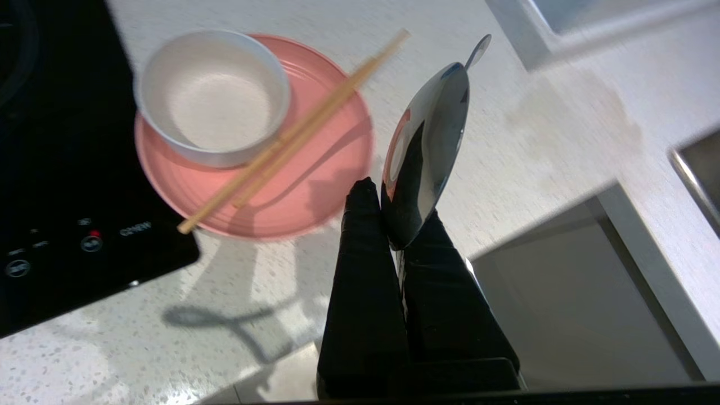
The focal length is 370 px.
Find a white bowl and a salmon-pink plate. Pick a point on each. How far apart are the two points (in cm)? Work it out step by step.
White bowl: at (211, 82), depth ≈ 34.4 cm
Salmon-pink plate: at (298, 201), depth ≈ 33.9 cm
Gap across the image ≈ 14.0 cm
Depth gap = 34.4 − 33.9 = 0.5 cm
Distance = √(gap across the image² + depth gap²) = √(14.0² + 0.5²) = 14.0 cm
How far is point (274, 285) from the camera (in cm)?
32.3
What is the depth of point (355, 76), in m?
0.361
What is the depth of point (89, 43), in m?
0.344
